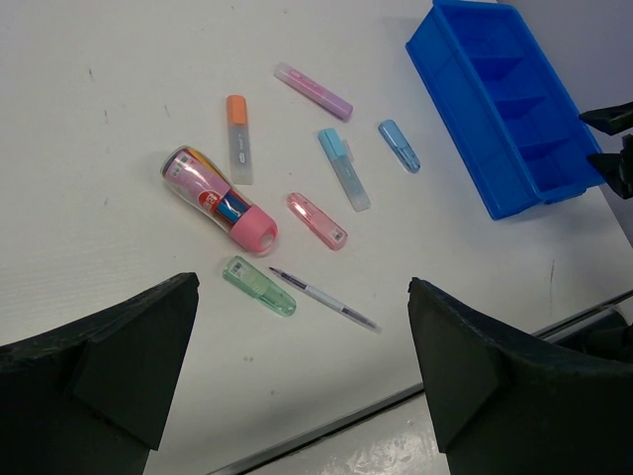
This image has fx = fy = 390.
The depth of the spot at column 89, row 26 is 18 inches.
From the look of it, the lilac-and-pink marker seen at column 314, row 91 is 21 inches from the camera.
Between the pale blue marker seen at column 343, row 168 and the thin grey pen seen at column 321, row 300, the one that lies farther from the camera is the pale blue marker.
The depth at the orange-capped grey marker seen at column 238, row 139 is 18 inches.
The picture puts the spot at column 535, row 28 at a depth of 32 inches.
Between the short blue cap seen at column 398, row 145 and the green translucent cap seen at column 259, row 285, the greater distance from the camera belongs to the short blue cap.
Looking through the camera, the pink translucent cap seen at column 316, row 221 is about 18 inches away.
